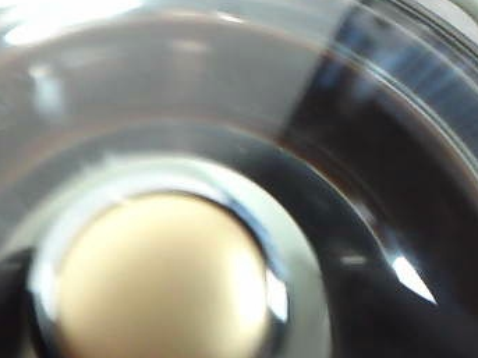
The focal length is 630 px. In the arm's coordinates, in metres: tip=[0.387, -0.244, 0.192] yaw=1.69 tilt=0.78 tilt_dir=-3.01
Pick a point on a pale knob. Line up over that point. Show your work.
Pale knob: pixel (160, 305)
Going straight down, the gripper lands at: (182, 265)
Error right in the image ≈ -0.003 m
Error up in the image ≈ -0.011 m
Image right, in the arm's axes = (cos(yaw), sin(yaw)) = (cos(1.69), sin(1.69)) = (-0.119, 0.993)
Image up, in the arm's axes = (-sin(yaw), cos(yaw)) = (-0.993, -0.119)
Move = error right × image right + error up × image up = -0.003 × (-0.119, 0.993) + (-0.011) × (-0.993, -0.119) = (0.011, -0.002) m
Goal = tip + move = (0.387, -0.244) + (0.011, -0.002) = (0.398, -0.246) m
Length of the move = √(0.011² + (-0.002)²) = 0.011 m
Lined up to begin with (within 0.02 m)? 0.011 < 0.02, so yes
